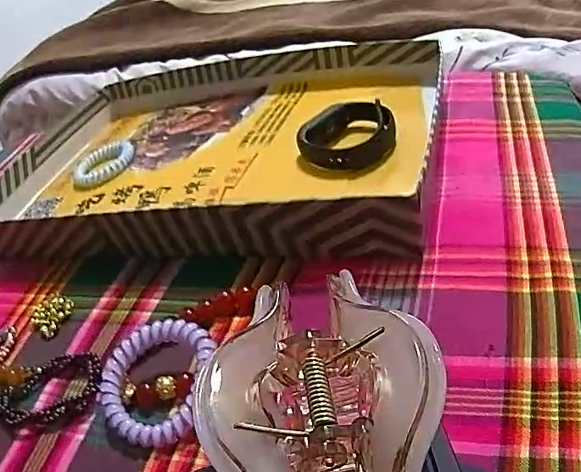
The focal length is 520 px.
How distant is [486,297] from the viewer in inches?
8.25

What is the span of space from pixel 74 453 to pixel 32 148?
0.30m

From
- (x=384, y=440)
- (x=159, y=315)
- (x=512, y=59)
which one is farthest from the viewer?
(x=512, y=59)

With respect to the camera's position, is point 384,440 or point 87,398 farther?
point 87,398

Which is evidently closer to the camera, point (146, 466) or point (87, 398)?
point (146, 466)

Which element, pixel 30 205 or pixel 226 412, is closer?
pixel 226 412

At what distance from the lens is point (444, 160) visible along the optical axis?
0.30 m

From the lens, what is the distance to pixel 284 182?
31.6cm

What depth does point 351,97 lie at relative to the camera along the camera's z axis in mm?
398

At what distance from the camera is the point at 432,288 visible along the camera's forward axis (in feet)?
0.73

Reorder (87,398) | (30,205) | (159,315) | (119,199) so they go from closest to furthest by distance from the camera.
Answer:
(87,398) < (159,315) < (119,199) < (30,205)

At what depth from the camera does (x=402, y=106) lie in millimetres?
369

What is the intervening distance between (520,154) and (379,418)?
0.836ft

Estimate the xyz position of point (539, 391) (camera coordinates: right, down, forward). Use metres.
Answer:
(0.090, 0.055, 0.167)

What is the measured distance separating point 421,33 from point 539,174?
48.0 cm

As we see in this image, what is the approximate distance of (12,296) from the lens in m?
0.30

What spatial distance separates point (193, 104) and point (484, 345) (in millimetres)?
363

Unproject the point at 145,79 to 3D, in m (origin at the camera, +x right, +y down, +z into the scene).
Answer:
(-0.143, -0.155, 0.484)

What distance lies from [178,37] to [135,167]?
56.7 cm

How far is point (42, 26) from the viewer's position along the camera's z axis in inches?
64.90

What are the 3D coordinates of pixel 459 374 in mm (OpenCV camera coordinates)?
(62, 51, 182)

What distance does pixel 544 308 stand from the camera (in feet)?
0.65

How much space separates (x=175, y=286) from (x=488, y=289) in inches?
6.03
